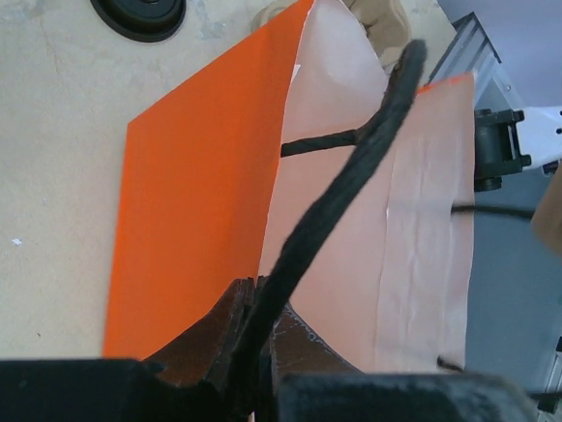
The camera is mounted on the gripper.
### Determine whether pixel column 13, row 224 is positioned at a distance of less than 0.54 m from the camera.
yes

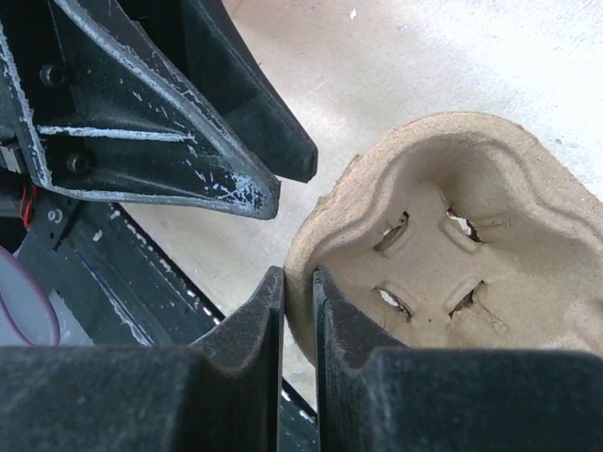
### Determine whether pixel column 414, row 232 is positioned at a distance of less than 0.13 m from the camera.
no

